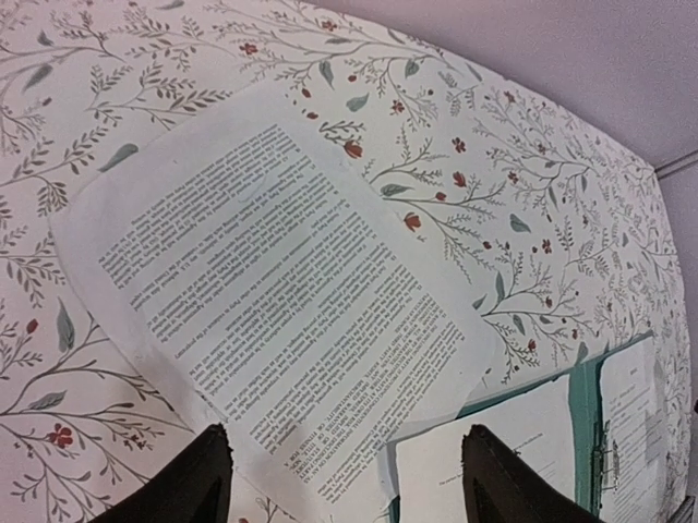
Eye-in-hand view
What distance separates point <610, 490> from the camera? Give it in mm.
305
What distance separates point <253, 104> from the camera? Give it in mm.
265
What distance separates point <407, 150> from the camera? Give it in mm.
310
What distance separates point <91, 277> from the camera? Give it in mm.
191
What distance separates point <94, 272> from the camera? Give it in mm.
193
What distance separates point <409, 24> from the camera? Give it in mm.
354
